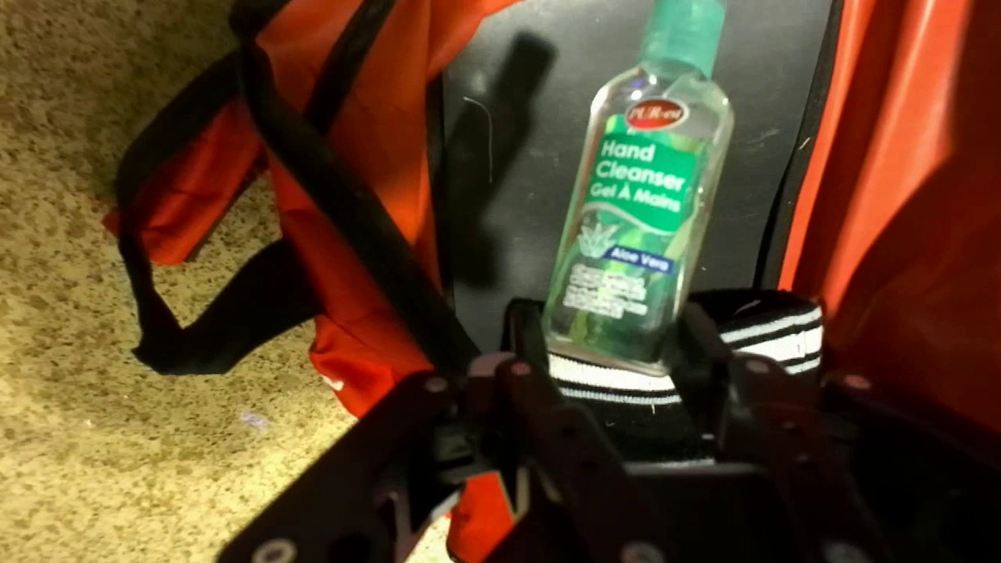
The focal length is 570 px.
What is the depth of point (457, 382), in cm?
12.0
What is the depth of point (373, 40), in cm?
23.6
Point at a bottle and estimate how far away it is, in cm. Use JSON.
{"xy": [637, 212], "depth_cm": 14.8}
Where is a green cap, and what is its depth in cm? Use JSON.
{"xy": [683, 31], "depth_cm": 15.4}
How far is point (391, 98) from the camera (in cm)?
24.8
